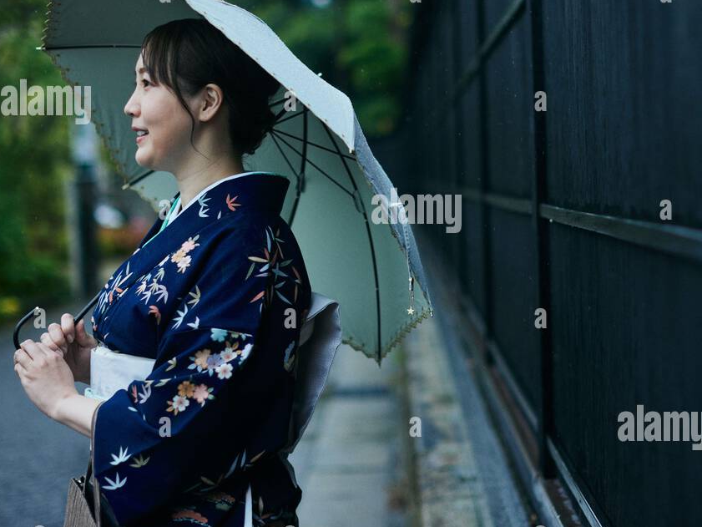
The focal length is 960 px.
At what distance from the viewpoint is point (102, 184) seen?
1919 cm

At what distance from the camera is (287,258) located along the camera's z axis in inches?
75.6

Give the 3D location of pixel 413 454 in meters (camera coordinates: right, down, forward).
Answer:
(0.34, 1.04, 5.20)

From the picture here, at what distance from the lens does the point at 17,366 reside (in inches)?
80.5

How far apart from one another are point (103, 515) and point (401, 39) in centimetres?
2356

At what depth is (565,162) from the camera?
9.07ft

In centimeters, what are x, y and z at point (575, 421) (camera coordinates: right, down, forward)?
(67, 47, 280)

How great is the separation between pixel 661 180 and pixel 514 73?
2077mm

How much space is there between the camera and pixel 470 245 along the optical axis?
6707 millimetres

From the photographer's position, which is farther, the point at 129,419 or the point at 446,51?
the point at 446,51

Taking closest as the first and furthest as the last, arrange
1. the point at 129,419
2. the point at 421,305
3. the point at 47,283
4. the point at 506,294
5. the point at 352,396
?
the point at 129,419
the point at 421,305
the point at 506,294
the point at 352,396
the point at 47,283

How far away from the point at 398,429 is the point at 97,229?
7699 millimetres

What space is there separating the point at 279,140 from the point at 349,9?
76.2 ft

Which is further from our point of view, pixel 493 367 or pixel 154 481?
pixel 493 367

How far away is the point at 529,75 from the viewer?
124 inches

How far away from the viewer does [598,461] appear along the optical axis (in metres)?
2.45

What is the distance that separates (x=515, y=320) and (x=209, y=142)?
2500 millimetres

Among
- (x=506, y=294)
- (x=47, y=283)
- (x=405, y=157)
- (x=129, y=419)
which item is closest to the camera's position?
(x=129, y=419)

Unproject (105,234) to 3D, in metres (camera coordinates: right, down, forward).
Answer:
(-4.50, -0.54, 17.92)

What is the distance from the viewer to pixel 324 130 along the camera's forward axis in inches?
92.3

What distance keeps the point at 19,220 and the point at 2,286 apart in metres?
0.85

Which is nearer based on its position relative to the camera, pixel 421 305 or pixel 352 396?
pixel 421 305

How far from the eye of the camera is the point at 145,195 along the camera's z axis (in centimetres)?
284
